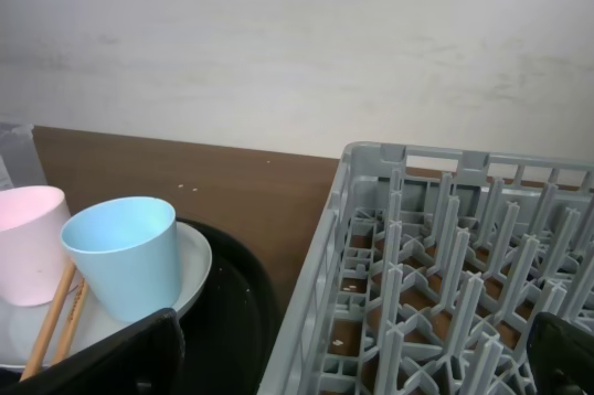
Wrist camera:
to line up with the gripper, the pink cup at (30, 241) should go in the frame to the right.
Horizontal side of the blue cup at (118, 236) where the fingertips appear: right
